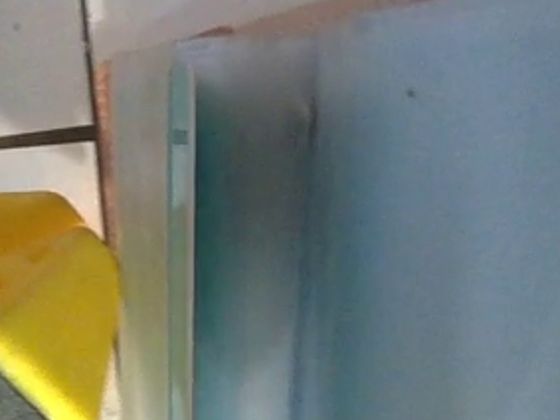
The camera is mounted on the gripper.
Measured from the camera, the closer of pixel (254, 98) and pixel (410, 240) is pixel (410, 240).
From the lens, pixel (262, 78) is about 125 millimeters away.
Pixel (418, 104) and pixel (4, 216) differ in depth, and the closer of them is pixel (418, 104).
